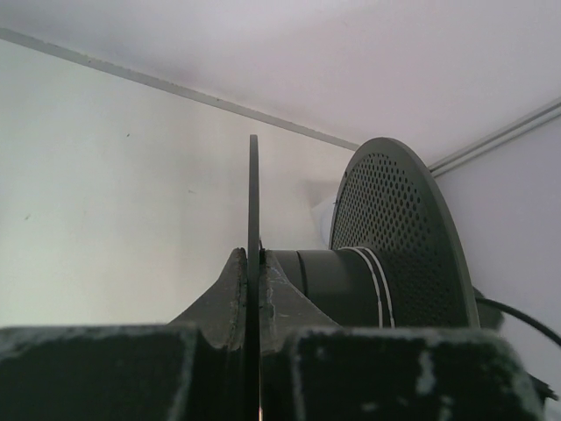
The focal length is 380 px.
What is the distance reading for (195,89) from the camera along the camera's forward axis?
26.17 inches

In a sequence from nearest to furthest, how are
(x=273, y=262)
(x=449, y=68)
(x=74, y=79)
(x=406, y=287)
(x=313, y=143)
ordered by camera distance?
(x=273, y=262) → (x=406, y=287) → (x=74, y=79) → (x=449, y=68) → (x=313, y=143)

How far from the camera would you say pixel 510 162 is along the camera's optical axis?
891 millimetres

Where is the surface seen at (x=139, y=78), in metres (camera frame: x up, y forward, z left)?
(0.217, 0.604, 0.232)

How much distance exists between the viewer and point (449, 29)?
603 mm

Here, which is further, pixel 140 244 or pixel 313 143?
pixel 313 143

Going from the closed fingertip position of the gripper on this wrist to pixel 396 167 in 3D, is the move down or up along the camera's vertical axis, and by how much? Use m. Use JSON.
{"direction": "up", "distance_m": 0.037}

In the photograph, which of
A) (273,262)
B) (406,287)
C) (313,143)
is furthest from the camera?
(313,143)

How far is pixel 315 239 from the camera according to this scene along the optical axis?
2.258 ft

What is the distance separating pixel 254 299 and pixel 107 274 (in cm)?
42.7

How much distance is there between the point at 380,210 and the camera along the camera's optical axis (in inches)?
6.97

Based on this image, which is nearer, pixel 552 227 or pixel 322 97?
pixel 322 97

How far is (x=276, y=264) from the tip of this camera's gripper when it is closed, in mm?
27

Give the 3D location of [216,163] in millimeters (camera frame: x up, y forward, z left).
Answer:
(78, 625, 107)

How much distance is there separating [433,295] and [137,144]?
0.513 m

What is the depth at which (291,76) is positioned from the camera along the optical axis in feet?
2.177

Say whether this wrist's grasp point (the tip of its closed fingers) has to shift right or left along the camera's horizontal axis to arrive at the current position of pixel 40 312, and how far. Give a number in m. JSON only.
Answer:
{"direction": "left", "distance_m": 0.260}

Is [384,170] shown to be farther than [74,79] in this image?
No

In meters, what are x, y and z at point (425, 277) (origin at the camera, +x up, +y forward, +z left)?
(-0.025, 0.141, -0.053)

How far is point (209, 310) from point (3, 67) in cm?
57.3

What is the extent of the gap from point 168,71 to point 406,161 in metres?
0.564

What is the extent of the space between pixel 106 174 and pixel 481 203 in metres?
0.839

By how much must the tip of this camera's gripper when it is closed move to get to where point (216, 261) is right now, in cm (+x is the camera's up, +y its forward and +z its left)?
(-5.8, 40.8, 8.5)

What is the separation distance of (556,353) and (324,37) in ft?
2.472

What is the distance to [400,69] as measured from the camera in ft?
2.212

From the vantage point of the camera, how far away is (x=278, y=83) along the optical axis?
676mm

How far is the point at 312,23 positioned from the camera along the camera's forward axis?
56.2 cm
